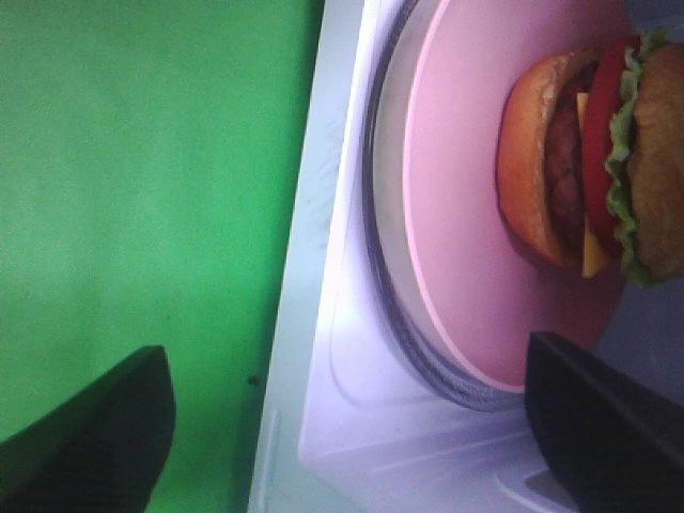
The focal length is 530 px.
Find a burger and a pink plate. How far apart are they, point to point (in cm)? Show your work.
Burger: pixel (590, 159), depth ~ 21.5 cm
Pink plate: pixel (473, 289), depth ~ 25.1 cm
Offset in the image plane ~ 6.7 cm
Depth offset = 25.1 - 21.5 = 3.6 cm
Distance = sqrt(offset in the image plane**2 + depth offset**2) = sqrt(6.7**2 + 3.6**2) = 7.6 cm
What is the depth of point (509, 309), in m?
0.27
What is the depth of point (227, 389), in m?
0.24
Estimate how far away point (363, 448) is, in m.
0.22
